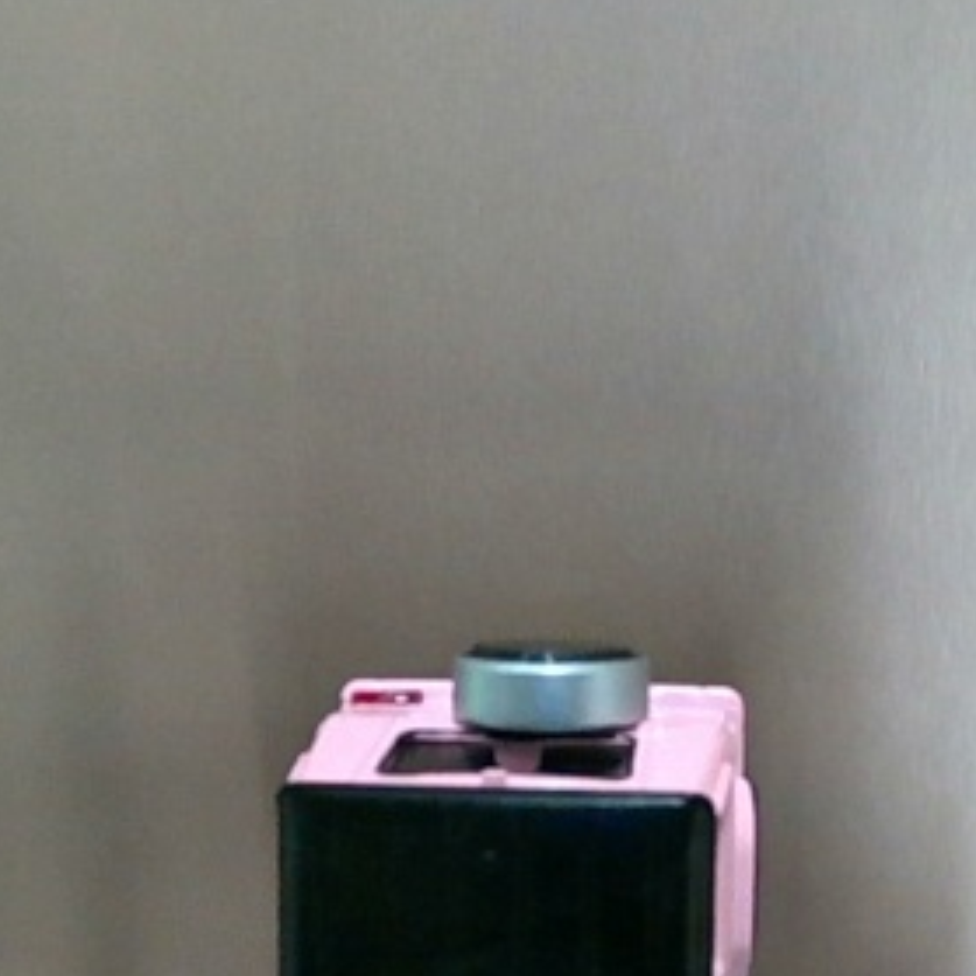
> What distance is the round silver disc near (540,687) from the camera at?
13.1 centimetres
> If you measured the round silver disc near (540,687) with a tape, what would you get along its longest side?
1.9 centimetres
